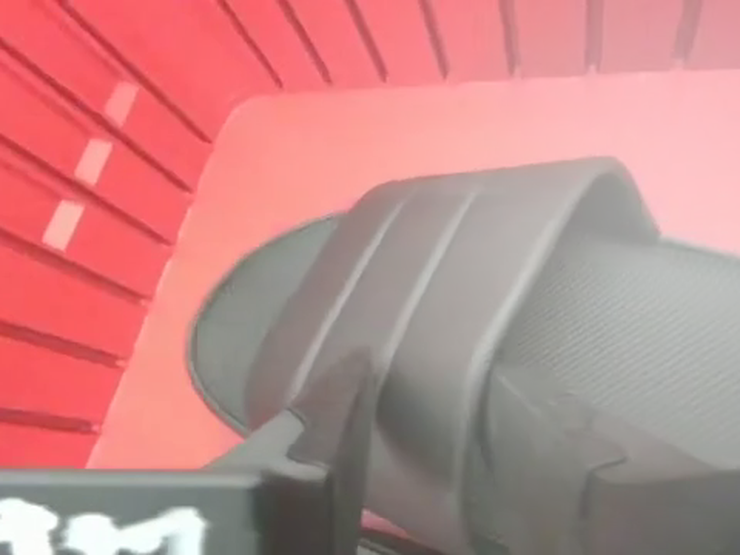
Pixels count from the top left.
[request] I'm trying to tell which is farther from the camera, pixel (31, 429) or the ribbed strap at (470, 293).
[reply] Pixel (31, 429) is farther.
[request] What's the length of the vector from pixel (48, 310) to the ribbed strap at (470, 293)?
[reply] Somewhere around 181mm.
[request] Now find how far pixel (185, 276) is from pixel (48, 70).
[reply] My estimate is 102mm.
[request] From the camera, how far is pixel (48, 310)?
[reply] It's 203mm away.
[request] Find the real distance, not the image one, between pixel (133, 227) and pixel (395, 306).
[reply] approx 163mm
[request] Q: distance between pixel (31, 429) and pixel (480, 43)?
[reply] Somewhere around 245mm.
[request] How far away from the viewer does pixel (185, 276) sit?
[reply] About 245mm.
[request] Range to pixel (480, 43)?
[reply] Somewhere near 207mm.
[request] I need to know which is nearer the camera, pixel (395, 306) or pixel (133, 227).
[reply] Pixel (395, 306) is the nearer one.
